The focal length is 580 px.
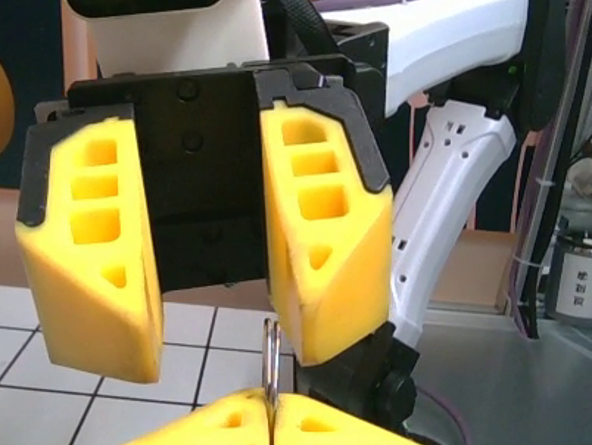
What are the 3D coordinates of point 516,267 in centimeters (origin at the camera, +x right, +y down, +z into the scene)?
(28.5, 5.8, 77.4)

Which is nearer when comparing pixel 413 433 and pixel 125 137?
pixel 125 137

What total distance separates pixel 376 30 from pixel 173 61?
171 mm

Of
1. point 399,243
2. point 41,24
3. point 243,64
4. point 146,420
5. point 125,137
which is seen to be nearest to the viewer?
point 125,137

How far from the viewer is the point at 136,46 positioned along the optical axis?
160 millimetres

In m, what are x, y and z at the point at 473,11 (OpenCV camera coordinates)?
(0.116, -0.139, 0.386)

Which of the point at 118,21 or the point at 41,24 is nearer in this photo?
the point at 118,21

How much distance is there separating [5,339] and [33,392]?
105mm

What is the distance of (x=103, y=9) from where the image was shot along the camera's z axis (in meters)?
0.148

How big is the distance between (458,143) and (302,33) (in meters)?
0.240

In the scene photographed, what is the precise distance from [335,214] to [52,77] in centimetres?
68.7

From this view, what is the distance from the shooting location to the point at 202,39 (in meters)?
0.163

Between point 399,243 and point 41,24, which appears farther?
point 41,24

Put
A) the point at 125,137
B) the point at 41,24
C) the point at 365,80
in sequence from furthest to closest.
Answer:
the point at 41,24 > the point at 365,80 > the point at 125,137

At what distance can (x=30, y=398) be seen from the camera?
0.550 meters

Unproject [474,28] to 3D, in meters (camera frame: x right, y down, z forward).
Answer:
(0.118, -0.128, 0.389)

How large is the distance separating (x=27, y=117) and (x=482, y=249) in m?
0.621

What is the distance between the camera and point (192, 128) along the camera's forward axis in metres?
0.165

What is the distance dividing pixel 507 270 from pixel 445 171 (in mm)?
386

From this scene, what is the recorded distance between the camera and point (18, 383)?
0.568 meters

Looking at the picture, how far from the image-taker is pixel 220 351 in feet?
2.156

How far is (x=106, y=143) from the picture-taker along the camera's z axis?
5.34 inches

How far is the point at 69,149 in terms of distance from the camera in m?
0.132
